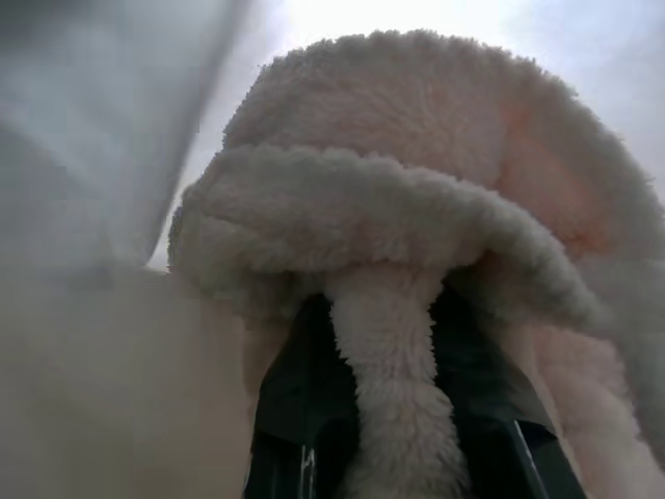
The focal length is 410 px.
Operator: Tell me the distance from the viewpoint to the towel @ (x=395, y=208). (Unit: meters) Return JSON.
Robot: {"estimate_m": 0.060}
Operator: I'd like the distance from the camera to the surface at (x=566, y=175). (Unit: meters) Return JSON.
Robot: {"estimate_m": 0.067}
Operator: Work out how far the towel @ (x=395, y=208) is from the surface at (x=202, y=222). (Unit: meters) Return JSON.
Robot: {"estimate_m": 0.032}
